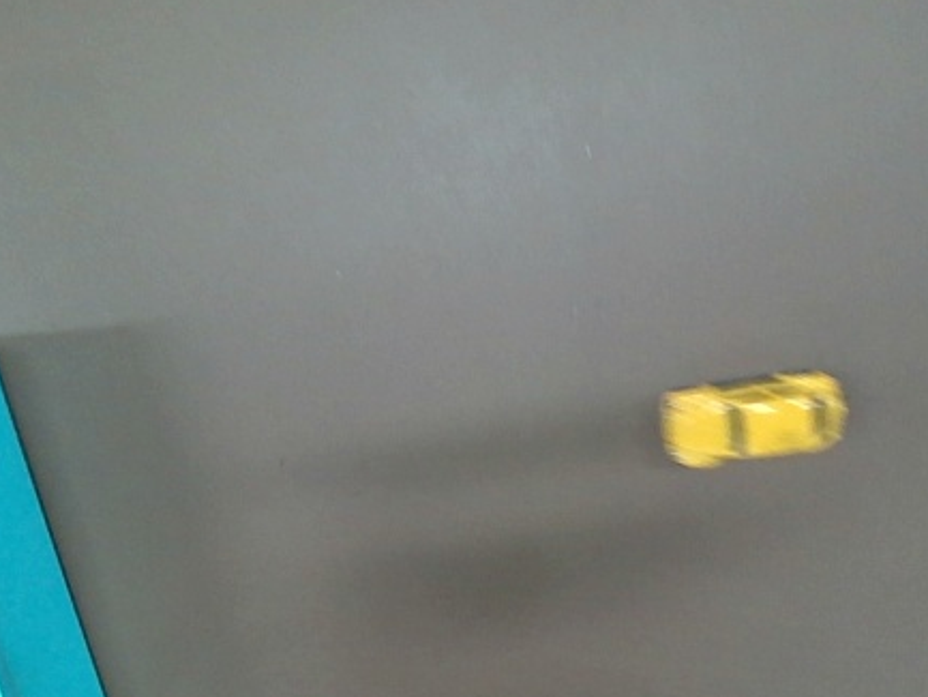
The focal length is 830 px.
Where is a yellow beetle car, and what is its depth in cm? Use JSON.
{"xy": [787, 412], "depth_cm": 47.7}
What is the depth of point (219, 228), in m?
0.498
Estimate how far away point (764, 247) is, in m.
0.493
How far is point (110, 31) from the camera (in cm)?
47.1
